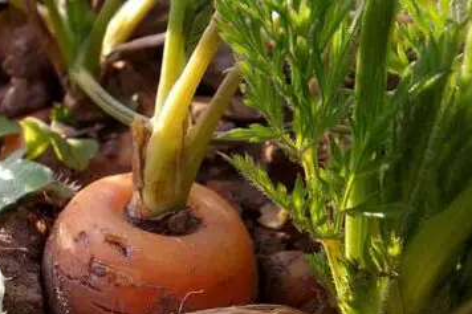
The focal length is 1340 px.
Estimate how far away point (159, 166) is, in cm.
25.9
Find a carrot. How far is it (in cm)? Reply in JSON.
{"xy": [155, 225], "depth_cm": 26.2}
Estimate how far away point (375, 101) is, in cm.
21.7
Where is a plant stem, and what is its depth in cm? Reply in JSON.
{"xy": [171, 138], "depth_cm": 25.6}
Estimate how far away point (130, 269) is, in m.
0.253
